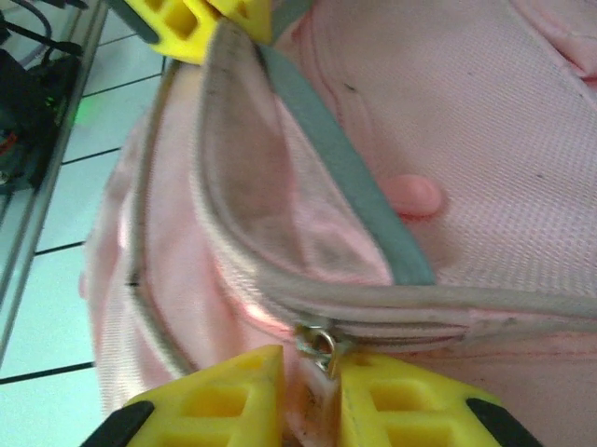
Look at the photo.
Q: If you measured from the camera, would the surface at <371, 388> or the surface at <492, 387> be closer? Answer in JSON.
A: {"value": "surface at <371, 388>"}
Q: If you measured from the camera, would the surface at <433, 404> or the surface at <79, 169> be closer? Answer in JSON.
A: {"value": "surface at <433, 404>"}
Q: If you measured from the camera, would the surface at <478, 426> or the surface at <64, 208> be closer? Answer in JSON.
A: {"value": "surface at <478, 426>"}
